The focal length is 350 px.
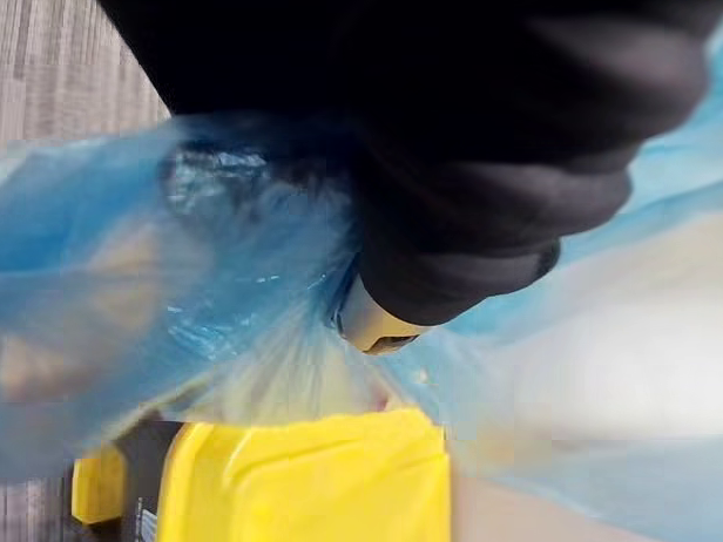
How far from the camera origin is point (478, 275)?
73mm

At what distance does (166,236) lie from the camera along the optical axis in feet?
0.378

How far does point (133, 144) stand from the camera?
0.099m

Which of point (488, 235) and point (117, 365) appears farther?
point (117, 365)

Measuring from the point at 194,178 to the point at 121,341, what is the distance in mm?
68

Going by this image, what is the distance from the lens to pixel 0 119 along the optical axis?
47.5cm

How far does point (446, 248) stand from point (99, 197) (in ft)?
0.350

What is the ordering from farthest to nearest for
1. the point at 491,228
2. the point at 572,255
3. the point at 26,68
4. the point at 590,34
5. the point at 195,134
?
the point at 26,68 → the point at 572,255 → the point at 195,134 → the point at 491,228 → the point at 590,34

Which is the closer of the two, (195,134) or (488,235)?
(488,235)

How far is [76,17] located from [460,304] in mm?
748

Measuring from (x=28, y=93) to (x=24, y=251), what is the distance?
0.560 m

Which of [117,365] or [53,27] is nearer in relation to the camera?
[117,365]

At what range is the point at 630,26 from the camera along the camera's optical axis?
3.9 centimetres

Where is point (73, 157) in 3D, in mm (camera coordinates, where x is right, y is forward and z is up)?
(-81, 102, 32)

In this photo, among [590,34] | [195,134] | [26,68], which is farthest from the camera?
[26,68]

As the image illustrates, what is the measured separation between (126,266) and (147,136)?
0.048 meters

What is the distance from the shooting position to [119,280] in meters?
0.124

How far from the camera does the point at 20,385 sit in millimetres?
128

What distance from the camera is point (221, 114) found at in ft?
0.293

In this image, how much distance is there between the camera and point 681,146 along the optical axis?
0.560 feet

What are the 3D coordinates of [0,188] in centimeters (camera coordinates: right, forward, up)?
(-10.8, 10.8, 2.5)

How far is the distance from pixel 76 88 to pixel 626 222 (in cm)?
70.3

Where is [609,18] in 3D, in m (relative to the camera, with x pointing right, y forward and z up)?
(0.027, 0.038, 0.028)
